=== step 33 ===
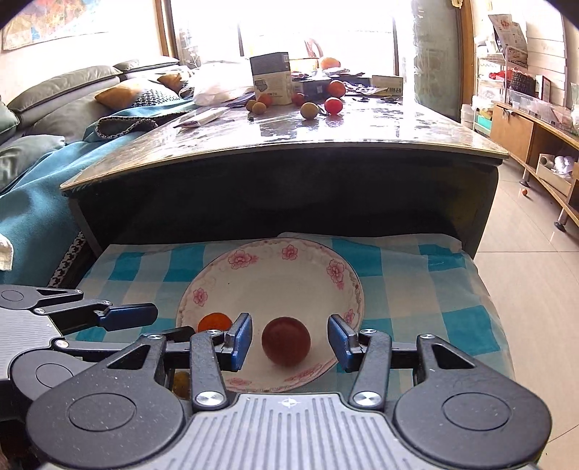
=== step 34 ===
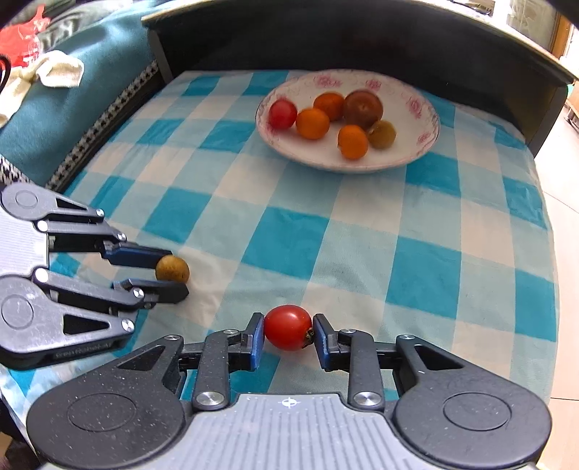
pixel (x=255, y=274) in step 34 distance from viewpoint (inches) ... 7.7
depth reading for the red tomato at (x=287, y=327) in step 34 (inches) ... 5.3
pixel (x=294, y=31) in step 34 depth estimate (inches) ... 10.2
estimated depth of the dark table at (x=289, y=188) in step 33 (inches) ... 11.6
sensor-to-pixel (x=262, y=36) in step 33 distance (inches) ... 76.1
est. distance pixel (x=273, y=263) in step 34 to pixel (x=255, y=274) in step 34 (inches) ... 0.6
